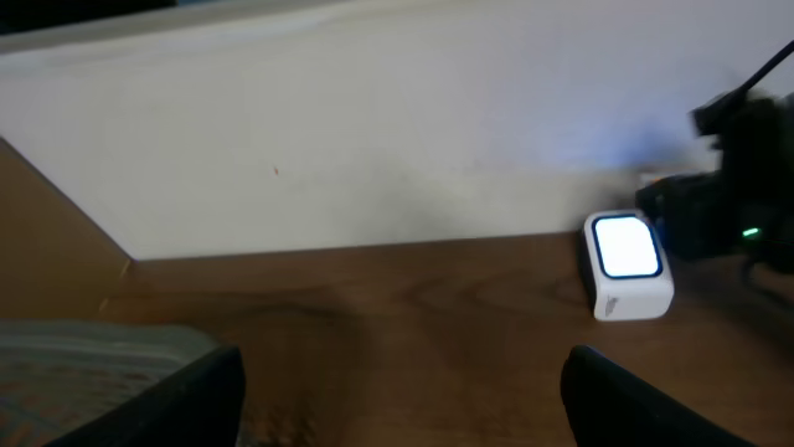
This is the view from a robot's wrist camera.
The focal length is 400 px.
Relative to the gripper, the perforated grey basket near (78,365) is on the left.
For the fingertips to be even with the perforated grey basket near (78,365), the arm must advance 154 millimetres.
